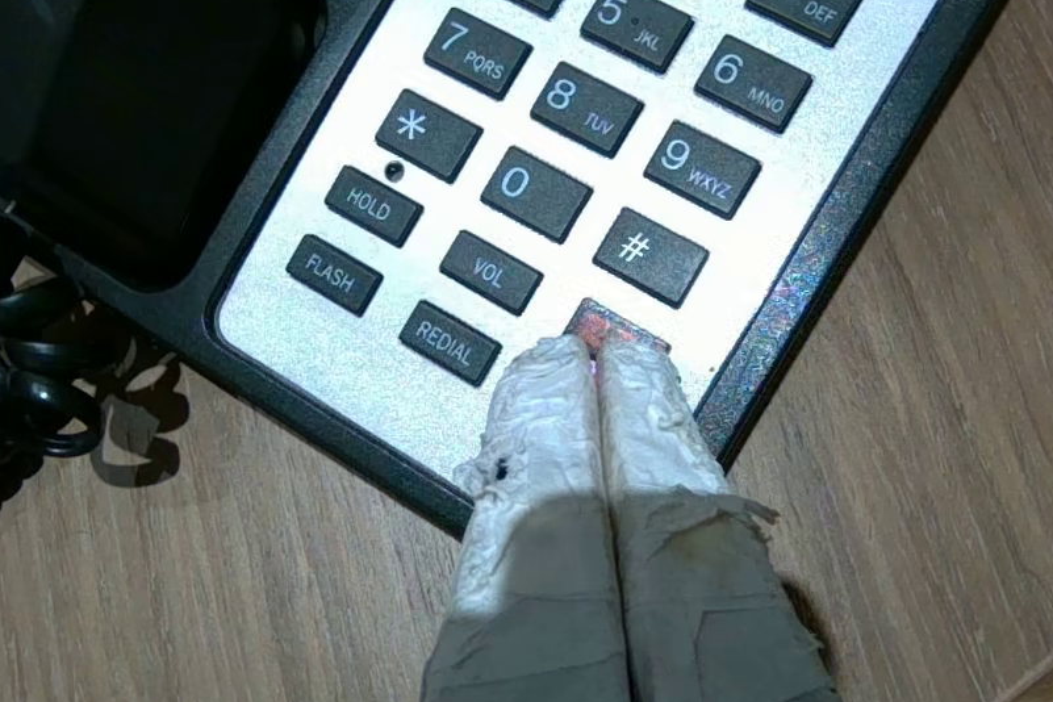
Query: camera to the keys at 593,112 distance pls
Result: About 12.9 cm
